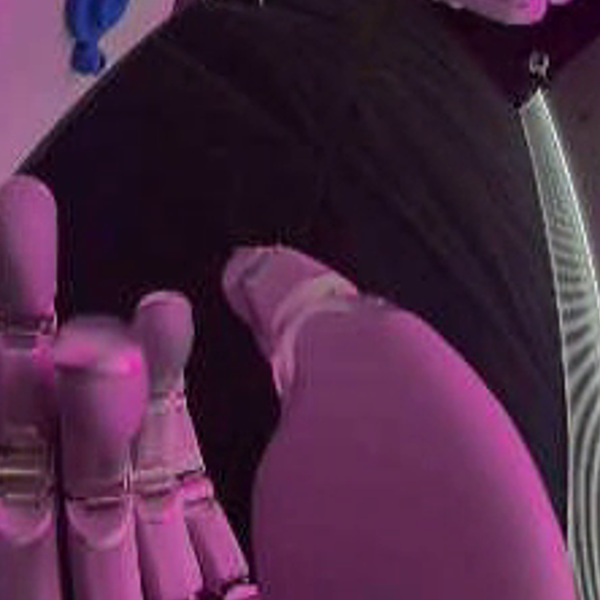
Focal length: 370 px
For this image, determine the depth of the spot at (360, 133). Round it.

Its depth is about 1.4 meters.

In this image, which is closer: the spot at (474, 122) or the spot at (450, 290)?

It's the spot at (450, 290).

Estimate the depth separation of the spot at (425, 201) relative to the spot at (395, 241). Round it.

Roughly 0.2 meters.

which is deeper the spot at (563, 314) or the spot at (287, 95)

Farther: the spot at (563, 314)

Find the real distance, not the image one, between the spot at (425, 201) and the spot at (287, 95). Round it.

approx 0.7 meters

